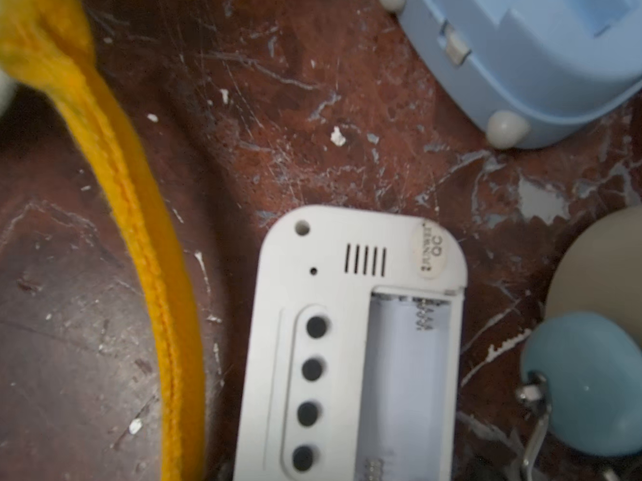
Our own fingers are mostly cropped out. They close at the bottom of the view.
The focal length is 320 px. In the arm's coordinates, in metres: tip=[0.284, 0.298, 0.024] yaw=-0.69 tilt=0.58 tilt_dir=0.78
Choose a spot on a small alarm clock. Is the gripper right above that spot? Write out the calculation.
Small alarm clock: at (351, 367)
Where the gripper would land: (354, 468)
Error right in the image ~ -0.002 m
Error up in the image ~ 0.029 m
Image right, in the arm's axes = (cos(yaw), sin(yaw)) = (cos(-0.69), sin(-0.69)) = (0.771, -0.637)
Image up, in the arm's axes = (-sin(yaw), cos(yaw)) = (0.637, 0.771)
Move = error right * image right + error up * image up = -0.002 * (0.771, -0.637) + 0.029 * (0.637, 0.771) = (0.017, 0.024) m
Target = tip + move = (0.284, 0.298) + (0.017, 0.024) = (0.301, 0.322) m
Length of the move = sqrt(0.017**2 + 0.024**2) = 0.029 m
Lined up (within 0.02 m)? 0.029 >= 0.02, so no
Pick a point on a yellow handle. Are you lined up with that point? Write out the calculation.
Yellow handle: at (163, 275)
Where the gripper would land: (354, 468)
Error right in the image ~ -0.050 m
Error up in the image ~ 0.051 m
Image right, in the arm's axes = (cos(yaw), sin(yaw)) = (cos(-0.69), sin(-0.69)) = (0.771, -0.637)
Image up, in the arm's axes = (-sin(yaw), cos(yaw)) = (0.637, 0.771)
Move = error right * image right + error up * image up = -0.050 * (0.771, -0.637) + 0.051 * (0.637, 0.771) = (-0.006, 0.071) m
Target = tip + move = (0.284, 0.298) + (-0.006, 0.071) = (0.278, 0.369) m
Length of the move = sqrt((-0.006)**2 + 0.071**2) = 0.071 m
Lined up (within 0.02 m)? 0.071 >= 0.02, so no
